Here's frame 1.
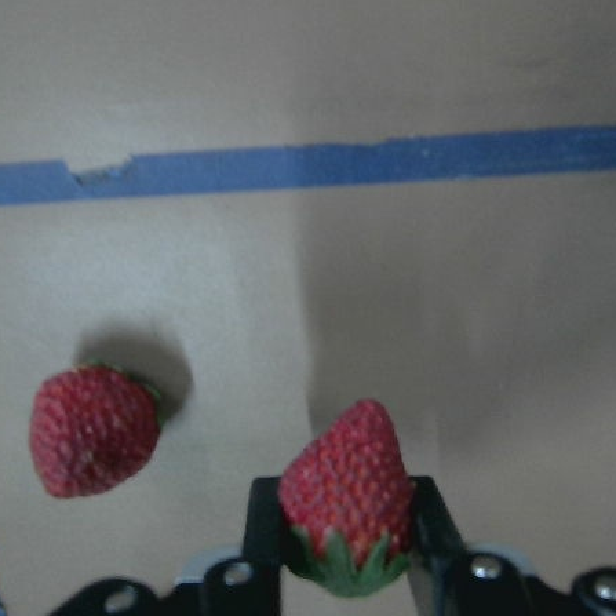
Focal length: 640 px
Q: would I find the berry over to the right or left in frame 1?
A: left
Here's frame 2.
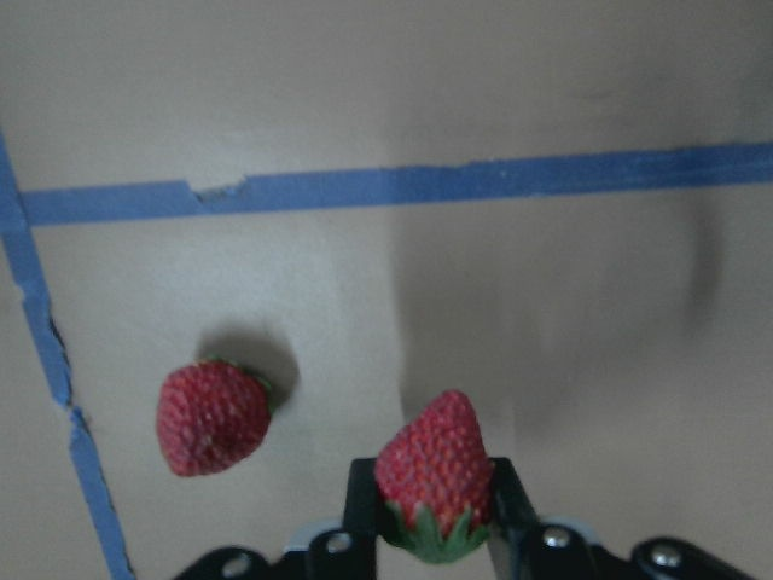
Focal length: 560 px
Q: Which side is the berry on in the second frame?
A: left
